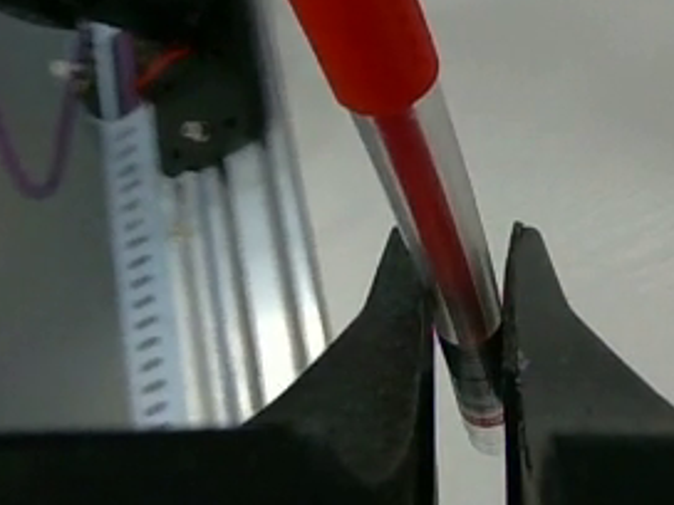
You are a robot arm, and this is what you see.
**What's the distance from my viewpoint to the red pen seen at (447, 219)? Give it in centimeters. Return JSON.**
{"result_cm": 10.8}

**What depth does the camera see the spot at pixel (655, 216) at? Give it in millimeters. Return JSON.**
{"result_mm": 355}

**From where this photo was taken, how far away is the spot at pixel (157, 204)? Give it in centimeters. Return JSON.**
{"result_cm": 54.1}

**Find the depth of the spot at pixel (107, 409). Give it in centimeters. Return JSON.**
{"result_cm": 54.4}

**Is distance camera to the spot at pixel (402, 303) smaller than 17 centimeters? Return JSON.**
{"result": true}

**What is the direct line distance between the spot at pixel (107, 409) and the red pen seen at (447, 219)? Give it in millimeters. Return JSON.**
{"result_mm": 462}

